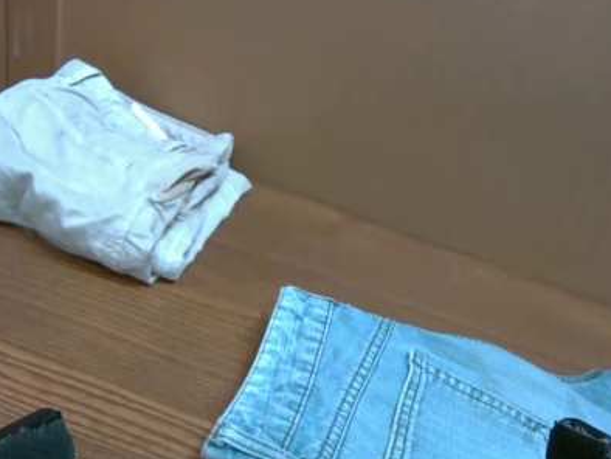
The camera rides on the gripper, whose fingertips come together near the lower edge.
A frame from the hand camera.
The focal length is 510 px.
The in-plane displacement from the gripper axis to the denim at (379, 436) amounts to 4.1 cm to the right and 15.0 cm down.
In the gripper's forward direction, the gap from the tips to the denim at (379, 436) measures 14.8 cm.
